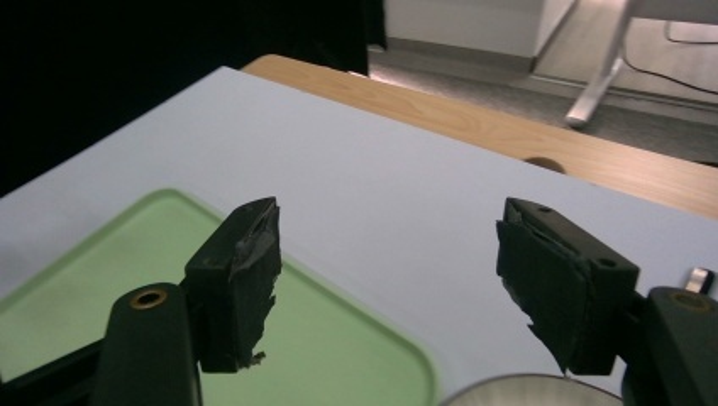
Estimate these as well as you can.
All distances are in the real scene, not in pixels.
[request] How far is pixel (712, 171) from pixel (706, 217)? Answer in a sentence.
[reply] In the real scene, pixel (712, 171) and pixel (706, 217) are separated by 0.067 metres, point to point.
[request] How far is pixel (132, 176) from pixel (229, 246)? Answer in a sentence.
[reply] In the real scene, pixel (132, 176) and pixel (229, 246) are separated by 0.477 metres, point to point.
[request] How far is pixel (515, 80) from pixel (596, 315)? Answer in a sentence.
[reply] In the real scene, pixel (515, 80) and pixel (596, 315) are separated by 1.743 metres, point to point.
[request] What's the depth to pixel (229, 246)? Tell me briefly.
[reply] The range from the camera to pixel (229, 246) is 0.077 metres.
